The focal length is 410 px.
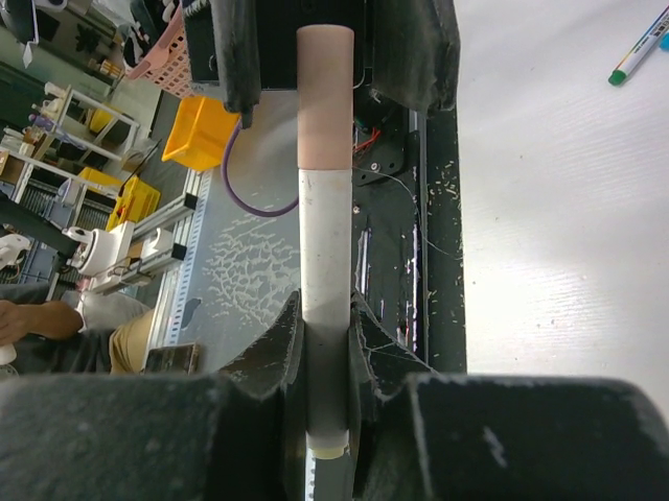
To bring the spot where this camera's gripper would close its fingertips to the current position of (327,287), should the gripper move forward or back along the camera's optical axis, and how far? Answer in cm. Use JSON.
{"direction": "back", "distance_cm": 4.6}

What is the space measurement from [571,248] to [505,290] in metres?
0.058

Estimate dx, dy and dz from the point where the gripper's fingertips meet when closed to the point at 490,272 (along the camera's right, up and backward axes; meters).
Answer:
(0.133, -0.001, -0.193)

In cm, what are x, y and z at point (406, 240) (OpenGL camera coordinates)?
(7.3, 1.1, -41.4)

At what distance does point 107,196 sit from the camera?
3583 mm

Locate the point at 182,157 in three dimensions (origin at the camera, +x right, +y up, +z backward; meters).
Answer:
(-0.287, 0.179, -0.767)

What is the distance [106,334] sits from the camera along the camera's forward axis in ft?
3.328

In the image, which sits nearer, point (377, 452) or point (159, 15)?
point (377, 452)

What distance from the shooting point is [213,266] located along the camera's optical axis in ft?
2.207

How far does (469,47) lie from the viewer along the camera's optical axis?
442 mm

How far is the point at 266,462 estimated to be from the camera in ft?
0.194

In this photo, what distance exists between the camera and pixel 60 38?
14.045 ft

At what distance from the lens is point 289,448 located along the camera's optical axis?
0.069 meters

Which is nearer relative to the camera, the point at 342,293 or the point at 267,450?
the point at 267,450

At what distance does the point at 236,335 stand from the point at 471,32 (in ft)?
1.548

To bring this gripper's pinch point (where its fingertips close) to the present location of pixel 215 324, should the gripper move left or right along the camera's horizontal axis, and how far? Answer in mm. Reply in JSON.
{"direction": "left", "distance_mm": 175}

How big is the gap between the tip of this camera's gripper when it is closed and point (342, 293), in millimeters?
46

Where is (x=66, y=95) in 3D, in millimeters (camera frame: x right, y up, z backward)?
(-2702, 1578, -4071)

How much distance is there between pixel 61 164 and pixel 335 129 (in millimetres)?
5012

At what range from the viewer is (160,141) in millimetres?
3914

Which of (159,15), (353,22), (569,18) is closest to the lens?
(353,22)

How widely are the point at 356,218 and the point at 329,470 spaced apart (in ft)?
0.855

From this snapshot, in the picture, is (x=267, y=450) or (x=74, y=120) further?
(x=74, y=120)

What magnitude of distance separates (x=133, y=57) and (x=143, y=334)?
0.570 meters

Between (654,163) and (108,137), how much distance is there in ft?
16.415

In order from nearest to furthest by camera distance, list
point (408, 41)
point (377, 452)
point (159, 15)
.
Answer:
1. point (377, 452)
2. point (408, 41)
3. point (159, 15)

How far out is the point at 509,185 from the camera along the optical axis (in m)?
0.357
